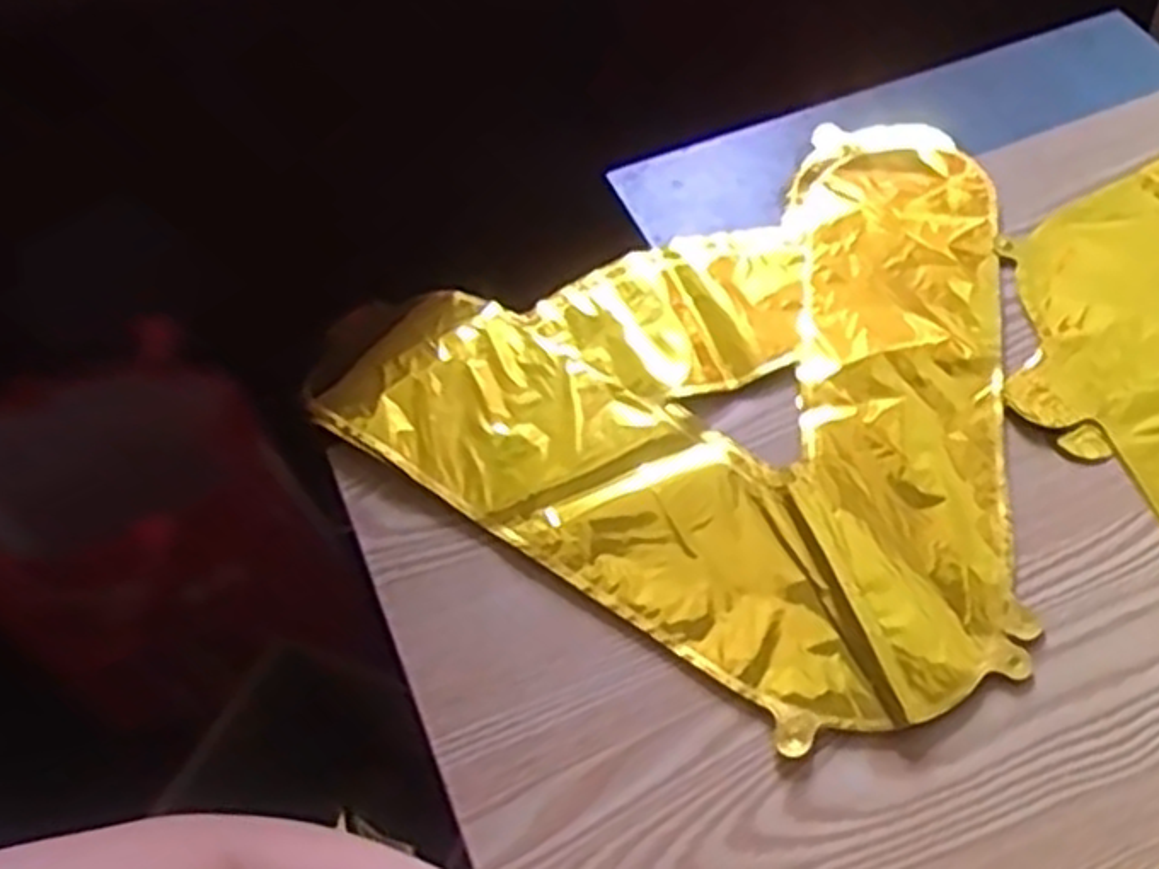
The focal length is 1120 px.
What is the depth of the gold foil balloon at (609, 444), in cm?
55.8
